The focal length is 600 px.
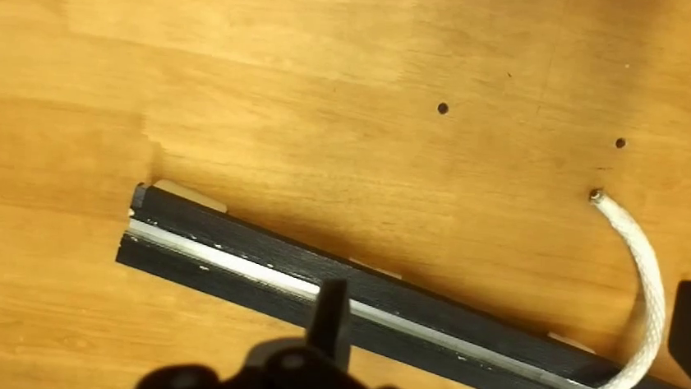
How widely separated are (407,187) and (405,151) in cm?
3.2

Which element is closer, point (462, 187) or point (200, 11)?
point (200, 11)

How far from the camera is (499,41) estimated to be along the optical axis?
492 millimetres

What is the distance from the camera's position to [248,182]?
0.531 metres

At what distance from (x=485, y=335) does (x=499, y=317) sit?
63mm

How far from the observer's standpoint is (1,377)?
0.593 meters

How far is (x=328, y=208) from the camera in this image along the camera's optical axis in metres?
0.535

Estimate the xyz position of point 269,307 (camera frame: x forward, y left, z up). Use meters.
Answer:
(0.502, 0.062, -0.094)

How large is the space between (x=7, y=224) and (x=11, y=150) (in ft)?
0.215

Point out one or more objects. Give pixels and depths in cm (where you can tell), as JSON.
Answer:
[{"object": "rope", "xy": [653, 293]}, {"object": "bar", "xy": [242, 245], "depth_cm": 48.7}]

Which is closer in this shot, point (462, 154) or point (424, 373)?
point (462, 154)

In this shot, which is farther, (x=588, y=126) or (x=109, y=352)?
(x=109, y=352)

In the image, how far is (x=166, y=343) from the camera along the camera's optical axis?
57.8 centimetres

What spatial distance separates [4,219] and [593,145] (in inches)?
20.21

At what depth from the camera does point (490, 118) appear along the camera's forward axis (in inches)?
20.06

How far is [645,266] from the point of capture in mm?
529

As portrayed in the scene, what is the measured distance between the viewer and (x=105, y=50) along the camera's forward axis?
19.89 inches

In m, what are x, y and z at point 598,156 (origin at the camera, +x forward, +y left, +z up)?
(0.517, -0.223, 0.034)
